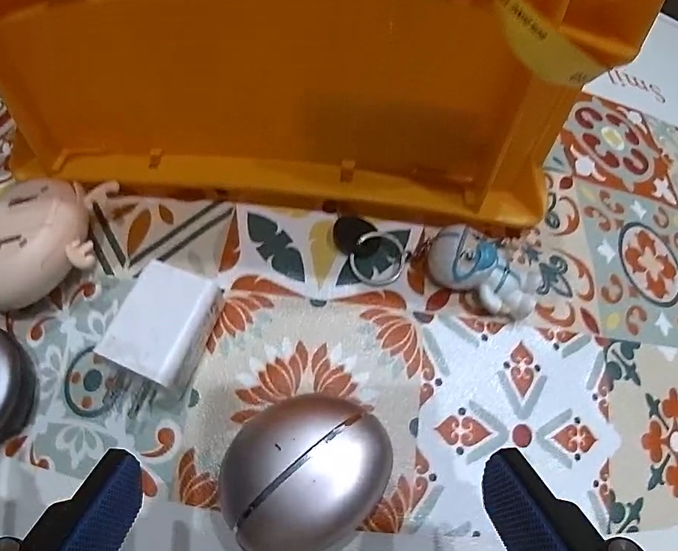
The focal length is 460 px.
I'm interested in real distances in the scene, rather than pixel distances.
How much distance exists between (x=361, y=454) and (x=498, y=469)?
5.3cm

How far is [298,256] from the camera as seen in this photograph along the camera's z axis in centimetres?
20.9

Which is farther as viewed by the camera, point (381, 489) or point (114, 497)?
point (381, 489)

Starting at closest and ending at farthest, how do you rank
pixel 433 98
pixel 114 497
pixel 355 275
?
1. pixel 114 497
2. pixel 433 98
3. pixel 355 275

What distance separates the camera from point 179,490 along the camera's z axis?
0.156 m

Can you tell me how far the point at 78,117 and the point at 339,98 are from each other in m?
0.126

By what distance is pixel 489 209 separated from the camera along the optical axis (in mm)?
206

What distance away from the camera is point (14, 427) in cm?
15.2

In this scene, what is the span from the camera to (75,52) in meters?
0.149

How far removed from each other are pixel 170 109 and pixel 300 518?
0.566 ft

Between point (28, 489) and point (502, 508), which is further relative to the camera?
point (28, 489)

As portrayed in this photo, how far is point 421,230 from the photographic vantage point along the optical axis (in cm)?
21.9

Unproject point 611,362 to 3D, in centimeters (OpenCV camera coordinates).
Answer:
(13.1, 3.8, 19.1)

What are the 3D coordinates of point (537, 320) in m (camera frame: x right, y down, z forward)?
(0.092, 0.019, 0.199)

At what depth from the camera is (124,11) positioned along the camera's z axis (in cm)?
13.0

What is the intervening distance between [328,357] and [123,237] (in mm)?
117

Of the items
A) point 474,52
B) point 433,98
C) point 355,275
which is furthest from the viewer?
point 355,275

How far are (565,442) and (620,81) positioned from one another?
31.1cm

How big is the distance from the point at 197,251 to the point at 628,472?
22.5 cm

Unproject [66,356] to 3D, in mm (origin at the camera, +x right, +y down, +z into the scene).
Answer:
(-122, 34, 179)

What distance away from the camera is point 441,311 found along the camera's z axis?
199 millimetres

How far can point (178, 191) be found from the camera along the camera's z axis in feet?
0.739

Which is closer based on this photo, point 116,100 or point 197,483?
point 197,483
